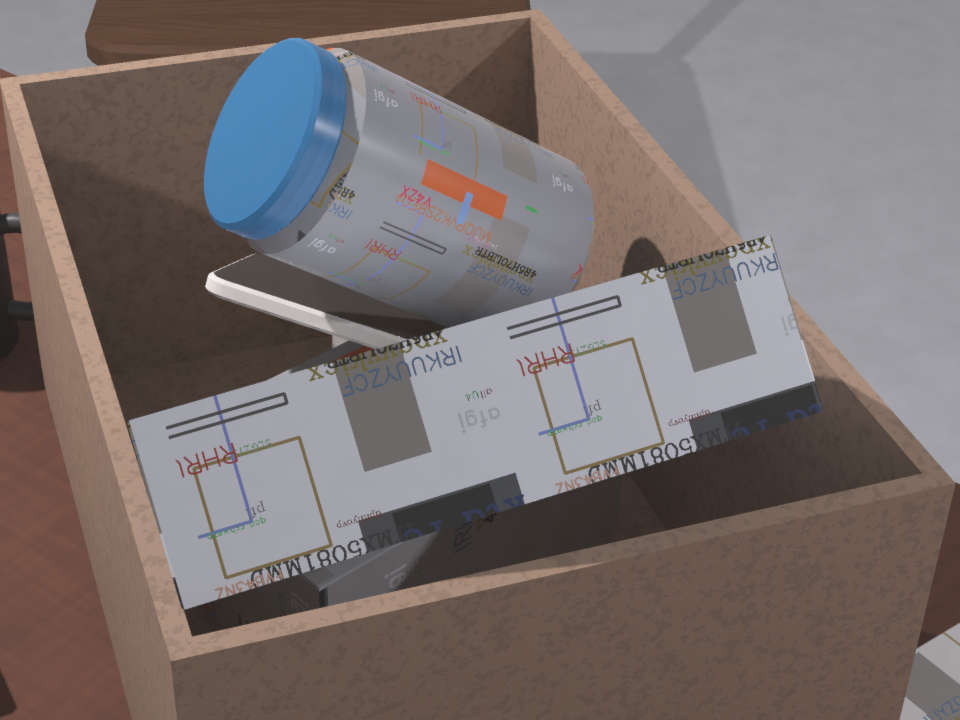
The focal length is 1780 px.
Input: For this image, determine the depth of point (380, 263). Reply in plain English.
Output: Judging by eye, point (380, 263) is 69.4 centimetres from the camera.
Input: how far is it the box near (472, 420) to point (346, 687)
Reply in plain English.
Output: The estimated distance from point (346, 687) to the box near (472, 420) is 9.0 centimetres.
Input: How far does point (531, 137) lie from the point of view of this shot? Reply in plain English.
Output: Seen from the camera, point (531, 137) lies at a depth of 89.4 centimetres.
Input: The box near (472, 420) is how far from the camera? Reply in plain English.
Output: The image puts the box near (472, 420) at a depth of 54.5 centimetres.
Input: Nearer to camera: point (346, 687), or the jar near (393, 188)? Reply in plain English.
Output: Between point (346, 687) and the jar near (393, 188), the lens is nearest to point (346, 687).
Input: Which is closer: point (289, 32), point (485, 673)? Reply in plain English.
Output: Of the two, point (289, 32) and point (485, 673), the one nearest the camera is point (485, 673).
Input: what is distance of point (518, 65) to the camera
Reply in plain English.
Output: The estimated depth of point (518, 65) from the camera is 87.8 centimetres.
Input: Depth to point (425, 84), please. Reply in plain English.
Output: The z-distance from the camera to point (425, 84) is 86.6 centimetres.
